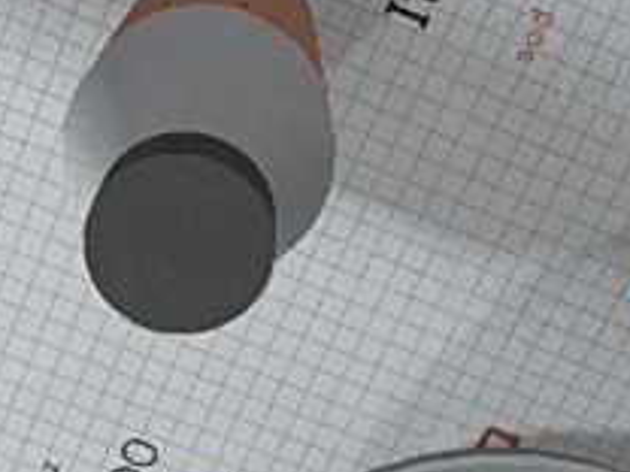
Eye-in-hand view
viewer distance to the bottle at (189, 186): 18.5 centimetres
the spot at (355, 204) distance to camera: 36.3 centimetres
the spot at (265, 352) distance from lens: 37.8 centimetres
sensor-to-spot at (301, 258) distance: 36.8 centimetres
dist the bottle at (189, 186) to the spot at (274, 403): 20.9 centimetres
